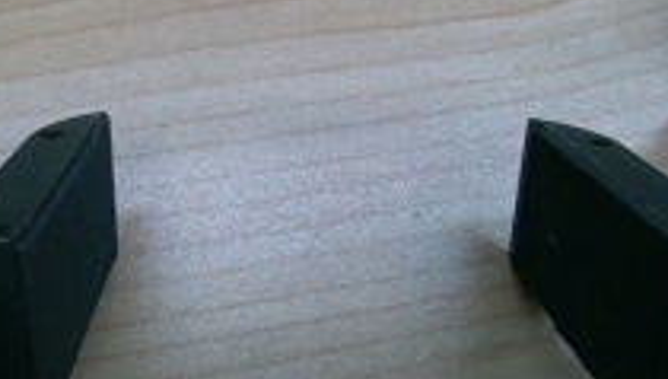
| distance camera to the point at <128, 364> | 10 cm |
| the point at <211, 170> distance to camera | 12 cm |
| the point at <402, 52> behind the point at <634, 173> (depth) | 5 cm |
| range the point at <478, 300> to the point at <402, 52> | 5 cm |
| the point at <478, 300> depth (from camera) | 11 cm |
